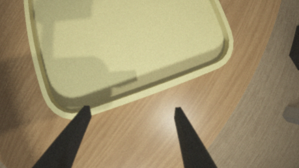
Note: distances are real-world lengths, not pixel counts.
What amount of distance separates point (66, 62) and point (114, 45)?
0.065 metres

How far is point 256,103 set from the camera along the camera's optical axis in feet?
4.211

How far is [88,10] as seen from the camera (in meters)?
0.179

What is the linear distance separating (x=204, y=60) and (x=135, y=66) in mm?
89

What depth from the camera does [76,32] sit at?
179 millimetres

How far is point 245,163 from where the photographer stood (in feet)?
4.310

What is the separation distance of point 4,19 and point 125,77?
216 mm

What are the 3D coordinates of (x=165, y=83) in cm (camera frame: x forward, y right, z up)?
(18.6, 1.9, 0.0)

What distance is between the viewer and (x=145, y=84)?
0.194m

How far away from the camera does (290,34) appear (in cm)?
133.3

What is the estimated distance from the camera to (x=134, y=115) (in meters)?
0.197

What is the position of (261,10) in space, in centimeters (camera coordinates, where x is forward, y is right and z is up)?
(21.8, 20.0, 12.5)

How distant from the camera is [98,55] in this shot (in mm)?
184

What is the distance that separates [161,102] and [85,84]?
96 millimetres
